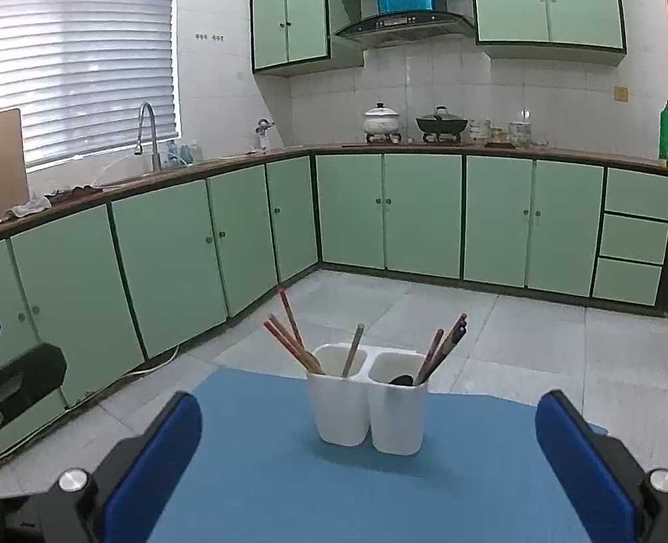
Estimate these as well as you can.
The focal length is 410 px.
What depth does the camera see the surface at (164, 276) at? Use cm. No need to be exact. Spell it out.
One hundred fifty-nine centimetres

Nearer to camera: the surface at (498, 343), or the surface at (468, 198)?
The surface at (498, 343)

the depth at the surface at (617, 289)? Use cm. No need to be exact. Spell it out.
One hundred sixty-seven centimetres

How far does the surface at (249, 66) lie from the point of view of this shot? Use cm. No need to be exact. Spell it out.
Two hundred forty-seven centimetres

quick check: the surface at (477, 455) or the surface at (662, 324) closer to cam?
The surface at (477, 455)

